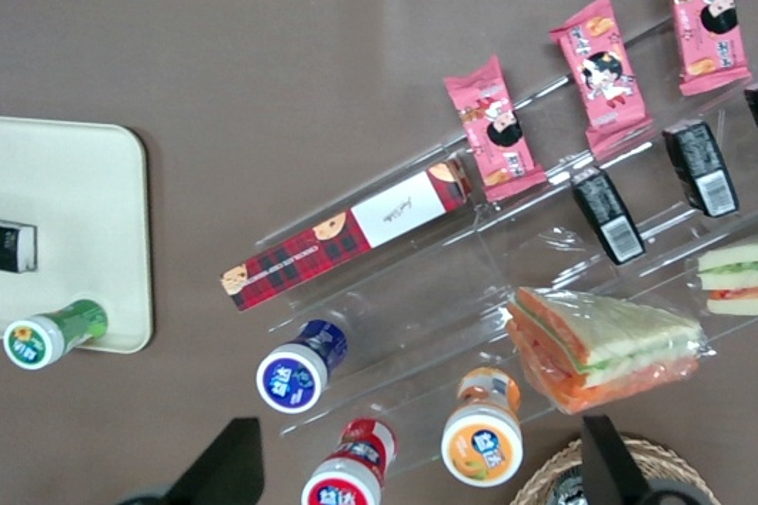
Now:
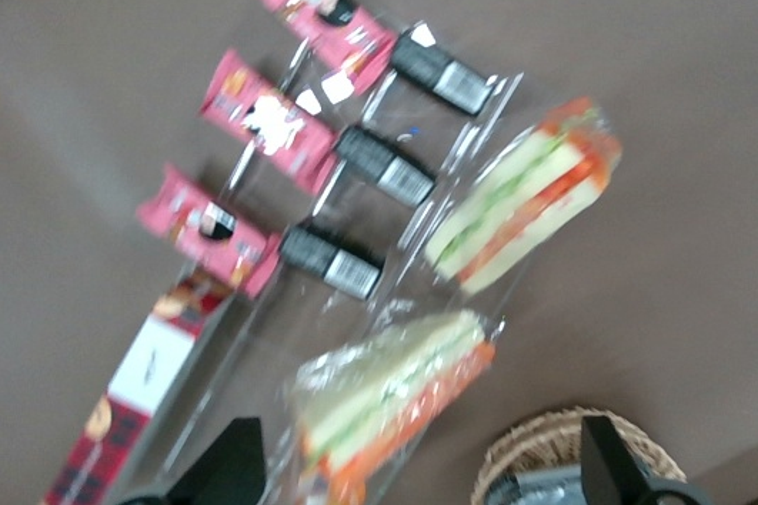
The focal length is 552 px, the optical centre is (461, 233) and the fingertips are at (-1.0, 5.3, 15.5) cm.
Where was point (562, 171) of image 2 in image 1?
out of view
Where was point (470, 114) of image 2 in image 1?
out of view
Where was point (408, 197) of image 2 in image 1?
[710, 206]
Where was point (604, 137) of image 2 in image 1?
out of view
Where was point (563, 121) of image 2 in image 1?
out of view
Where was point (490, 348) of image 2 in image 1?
[695, 364]
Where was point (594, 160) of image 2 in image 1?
out of view
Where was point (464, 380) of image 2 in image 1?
[674, 377]
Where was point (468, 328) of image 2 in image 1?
[693, 338]
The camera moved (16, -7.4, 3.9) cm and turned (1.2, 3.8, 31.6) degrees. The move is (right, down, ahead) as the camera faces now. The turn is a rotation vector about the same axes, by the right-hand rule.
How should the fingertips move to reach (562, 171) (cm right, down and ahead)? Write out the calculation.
Same point in image 1: out of view, so can't triangulate
Estimated depth ≈ 27.5 cm
Right of the camera = (x − centre x) × depth / focal length = (562 − 461) × 27.5 / 552 = 5.0 cm
Down from the camera = (y − centre y) × depth / focal length = (171 − 233) × 27.5 / 552 = -3.1 cm
Offset = (right, down, depth) − fingertips = (5.0, -3.1, 27.5) − (-1.0, 5.3, 15.5) = (6.0, -8.4, 12.0) cm
Between the fingers? no
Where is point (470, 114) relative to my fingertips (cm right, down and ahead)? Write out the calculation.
Same point in image 1: out of view, so can't triangulate
Estimated depth ≈ 37.7 cm
Right of the camera = (x − centre x) × depth / focal length = (470 − 461) × 37.7 / 552 = 0.6 cm
Down from the camera = (y − centre y) × depth / focal length = (114 − 233) × 37.7 / 552 = -8.1 cm
Offset = (right, down, depth) − fingertips = (0.6, -8.1, 37.7) − (-1.0, 5.3, 15.5) = (1.6, -13.4, 22.2) cm
Between the fingers? no
